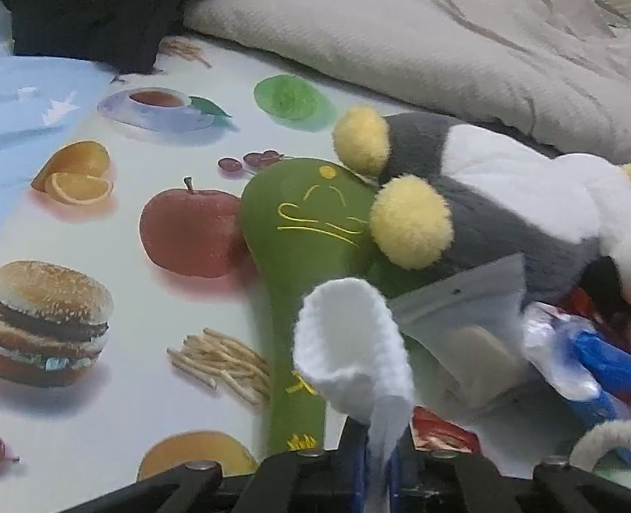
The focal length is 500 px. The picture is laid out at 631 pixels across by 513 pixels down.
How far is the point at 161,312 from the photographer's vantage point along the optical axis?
0.987ft

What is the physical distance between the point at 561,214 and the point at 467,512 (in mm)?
288

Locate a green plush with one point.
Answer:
[305,240]

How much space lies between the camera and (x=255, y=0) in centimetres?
53.4

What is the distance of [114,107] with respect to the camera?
1.398 feet

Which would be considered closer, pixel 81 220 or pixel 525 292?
pixel 525 292

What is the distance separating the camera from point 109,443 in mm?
236

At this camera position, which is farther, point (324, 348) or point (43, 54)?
point (43, 54)

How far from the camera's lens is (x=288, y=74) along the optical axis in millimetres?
536

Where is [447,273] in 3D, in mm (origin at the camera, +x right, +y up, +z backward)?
(75, -9, -281)

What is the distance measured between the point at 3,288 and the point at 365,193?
251 millimetres

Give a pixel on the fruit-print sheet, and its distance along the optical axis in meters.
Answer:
(42,267), 0.298 meters

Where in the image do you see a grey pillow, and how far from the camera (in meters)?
(447, 31), 0.624 meters

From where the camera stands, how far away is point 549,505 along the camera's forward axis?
0.078m

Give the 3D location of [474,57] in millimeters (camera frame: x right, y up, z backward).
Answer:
(180, 239, -544)

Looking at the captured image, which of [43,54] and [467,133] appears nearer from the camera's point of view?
[467,133]

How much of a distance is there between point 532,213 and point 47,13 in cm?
52.0

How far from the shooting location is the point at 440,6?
0.727 metres

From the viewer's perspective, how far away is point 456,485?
3.60 inches

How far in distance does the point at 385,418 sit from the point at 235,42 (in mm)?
544

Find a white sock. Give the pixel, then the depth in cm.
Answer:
(356, 348), 12.7 cm
